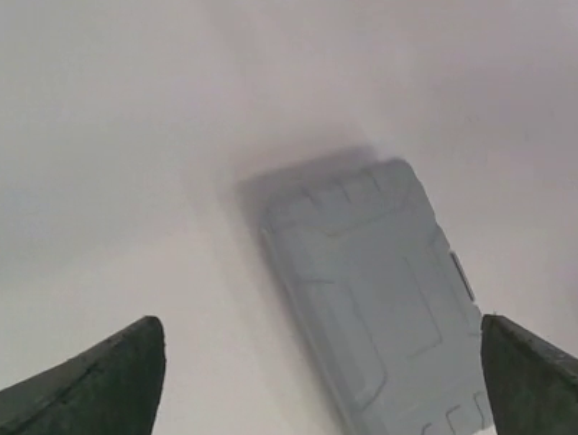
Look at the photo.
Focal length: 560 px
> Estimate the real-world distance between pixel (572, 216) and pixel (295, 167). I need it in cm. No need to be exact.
Measured in 3D, the distance from pixel (572, 216) to pixel (295, 167) is 28 cm.
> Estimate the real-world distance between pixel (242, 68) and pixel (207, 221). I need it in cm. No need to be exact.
Measured in 3D, the distance from pixel (242, 68) to pixel (207, 221) is 13 cm.
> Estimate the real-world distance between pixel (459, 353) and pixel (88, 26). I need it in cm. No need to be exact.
Measured in 3D, the distance from pixel (459, 353) to pixel (88, 26) is 34 cm.
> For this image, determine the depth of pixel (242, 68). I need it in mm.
The camera sees pixel (242, 68) at a depth of 438 mm.
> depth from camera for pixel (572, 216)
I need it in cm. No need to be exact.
Pixel (572, 216) is at a depth of 51 cm.
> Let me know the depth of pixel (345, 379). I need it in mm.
The depth of pixel (345, 379) is 343 mm.
